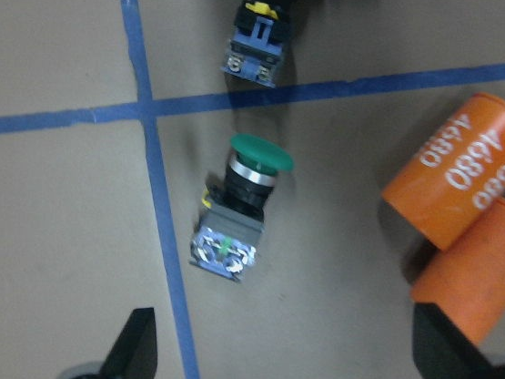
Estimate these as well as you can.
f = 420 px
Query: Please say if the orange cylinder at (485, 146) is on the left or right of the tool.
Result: right
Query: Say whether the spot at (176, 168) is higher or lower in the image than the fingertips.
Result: higher
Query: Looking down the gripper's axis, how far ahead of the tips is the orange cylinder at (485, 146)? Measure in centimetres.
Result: 7.5cm
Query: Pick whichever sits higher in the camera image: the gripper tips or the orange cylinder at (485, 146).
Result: the orange cylinder at (485, 146)
